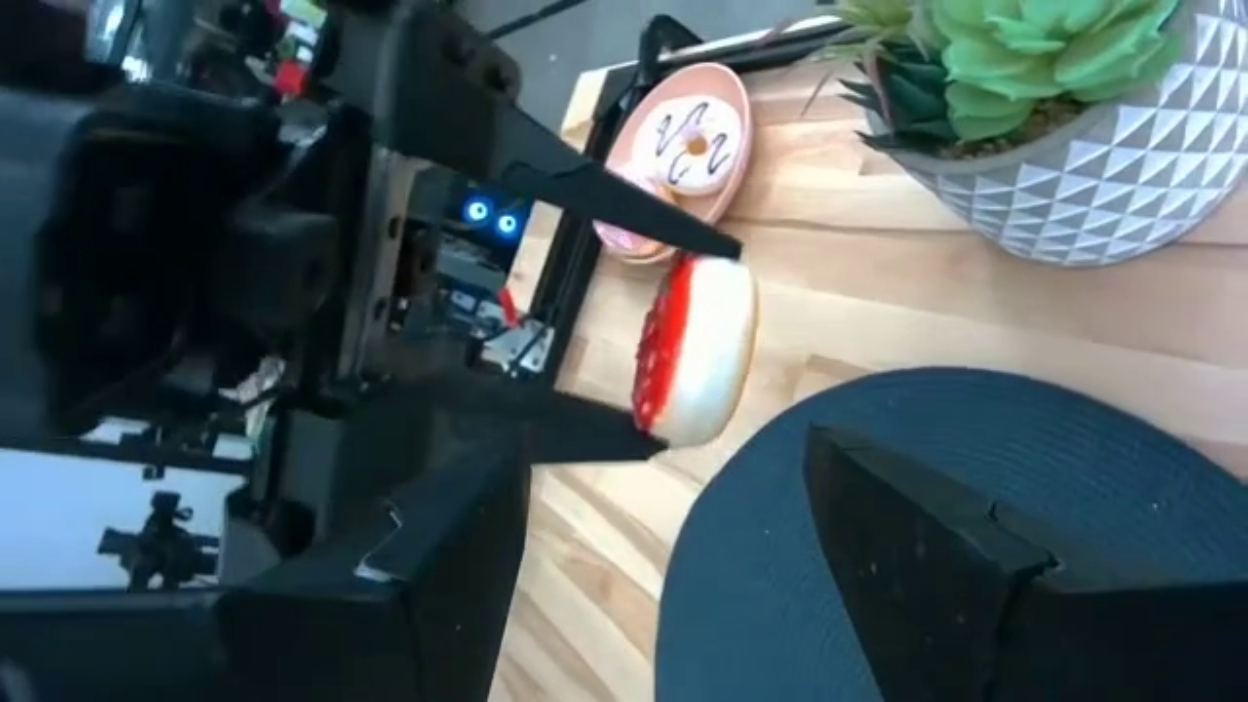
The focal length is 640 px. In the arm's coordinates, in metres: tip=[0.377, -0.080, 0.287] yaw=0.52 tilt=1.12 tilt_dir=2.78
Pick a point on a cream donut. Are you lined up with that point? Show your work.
Cream donut: pixel (695, 351)
Going straight down, the gripper lands at: (1185, 555)
Gap right in the picture ≈ -0.004 m
Gap up in the picture ≈ 0.023 m
Picture right, in the arm's axes = (cos(yaw), sin(yaw)) = (cos(0.52), sin(0.52)) = (0.868, 0.497)
Picture up, in the arm's axes = (-sin(yaw), cos(yaw)) = (-0.497, 0.868)
Move = gap right × picture right + gap up × picture up = -0.004 × (0.868, 0.497) + 0.023 × (-0.497, 0.868) = (-0.015, 0.018) m
Target = tip + move = (0.377, -0.080) + (-0.015, 0.018) = (0.362, -0.062) m
Distance to move = √((-0.015)² + 0.018²) = 0.023 m
Lined up (within 0.02 m)? 0.023 ≥ 0.02, so no
